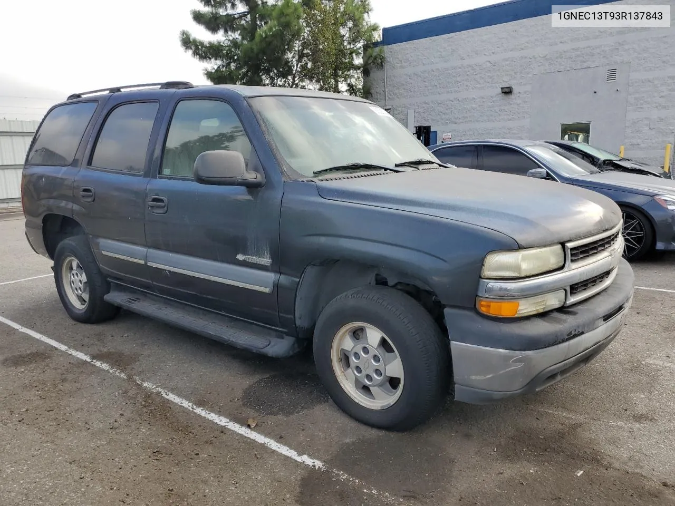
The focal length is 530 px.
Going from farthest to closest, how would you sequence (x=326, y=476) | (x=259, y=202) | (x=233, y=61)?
(x=233, y=61) → (x=259, y=202) → (x=326, y=476)

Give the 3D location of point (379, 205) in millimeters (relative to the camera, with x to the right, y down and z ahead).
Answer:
(223, -254, 2836)

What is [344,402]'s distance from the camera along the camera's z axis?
3.10 meters

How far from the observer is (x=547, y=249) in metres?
2.57

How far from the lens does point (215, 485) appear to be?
2.55 metres

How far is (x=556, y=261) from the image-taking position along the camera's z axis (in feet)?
8.62

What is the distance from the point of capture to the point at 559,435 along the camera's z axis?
2.94 metres

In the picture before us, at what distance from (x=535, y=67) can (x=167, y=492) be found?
18063mm

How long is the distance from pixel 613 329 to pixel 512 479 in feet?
3.37

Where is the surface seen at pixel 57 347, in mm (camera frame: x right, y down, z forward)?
(-2315, 777, 4402)

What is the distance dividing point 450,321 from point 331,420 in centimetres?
104

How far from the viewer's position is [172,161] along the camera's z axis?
3900 mm

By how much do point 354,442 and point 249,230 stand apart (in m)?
1.41

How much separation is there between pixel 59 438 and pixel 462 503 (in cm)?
220

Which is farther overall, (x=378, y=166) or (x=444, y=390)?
(x=378, y=166)

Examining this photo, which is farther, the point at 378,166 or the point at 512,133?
the point at 512,133

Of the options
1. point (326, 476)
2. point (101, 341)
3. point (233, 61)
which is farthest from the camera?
point (233, 61)

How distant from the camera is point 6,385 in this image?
145 inches

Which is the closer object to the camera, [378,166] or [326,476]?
[326,476]

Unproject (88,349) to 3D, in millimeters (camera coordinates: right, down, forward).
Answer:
(-2023, 787, 4336)

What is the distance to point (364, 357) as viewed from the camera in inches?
116

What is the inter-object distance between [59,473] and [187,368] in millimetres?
1326

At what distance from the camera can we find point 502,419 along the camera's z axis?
314 cm
